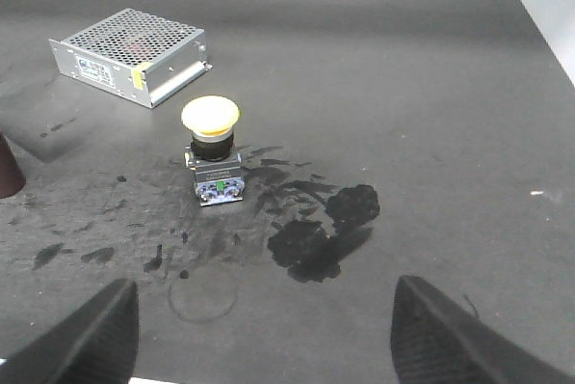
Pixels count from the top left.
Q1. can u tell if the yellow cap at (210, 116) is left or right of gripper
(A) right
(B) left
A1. (B) left

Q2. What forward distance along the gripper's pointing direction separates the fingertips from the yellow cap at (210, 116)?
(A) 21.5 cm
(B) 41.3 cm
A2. (A) 21.5 cm

